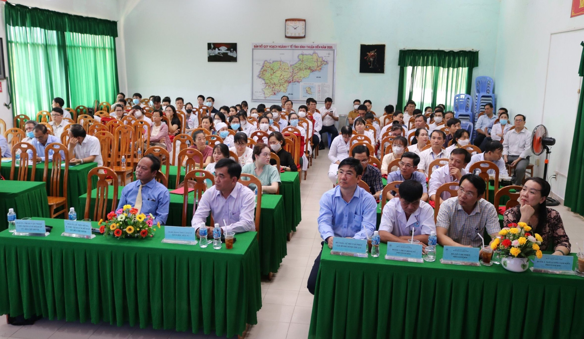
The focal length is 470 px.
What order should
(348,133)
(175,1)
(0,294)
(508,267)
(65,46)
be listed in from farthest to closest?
(175,1) > (65,46) > (348,133) > (0,294) > (508,267)

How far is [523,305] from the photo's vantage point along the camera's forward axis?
245 centimetres

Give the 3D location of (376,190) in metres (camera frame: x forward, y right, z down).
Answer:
(4.29, 0.78, 0.19)

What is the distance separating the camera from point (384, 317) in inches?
100

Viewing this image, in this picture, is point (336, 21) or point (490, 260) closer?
point (490, 260)

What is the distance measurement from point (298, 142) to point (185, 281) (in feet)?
13.3

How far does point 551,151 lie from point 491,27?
4.62 m

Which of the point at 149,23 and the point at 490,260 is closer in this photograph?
the point at 490,260

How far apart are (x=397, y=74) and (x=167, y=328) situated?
365 inches

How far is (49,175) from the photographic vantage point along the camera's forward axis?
4723mm

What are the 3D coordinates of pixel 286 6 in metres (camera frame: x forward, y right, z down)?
(10.93, -0.13, -3.83)

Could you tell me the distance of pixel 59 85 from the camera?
9555 millimetres

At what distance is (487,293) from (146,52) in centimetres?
1100

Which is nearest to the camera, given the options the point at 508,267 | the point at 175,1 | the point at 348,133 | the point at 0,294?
the point at 508,267

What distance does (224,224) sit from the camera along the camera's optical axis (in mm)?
3227

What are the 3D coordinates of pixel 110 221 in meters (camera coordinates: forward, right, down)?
(2.80, -1.10, 0.31)

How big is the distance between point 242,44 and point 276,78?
3.87ft

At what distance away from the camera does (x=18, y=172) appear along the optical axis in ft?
15.5

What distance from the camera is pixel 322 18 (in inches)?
427

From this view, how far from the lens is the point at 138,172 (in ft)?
10.7

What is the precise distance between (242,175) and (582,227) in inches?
164

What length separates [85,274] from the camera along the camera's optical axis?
9.13ft

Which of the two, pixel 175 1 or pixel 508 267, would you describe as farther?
pixel 175 1
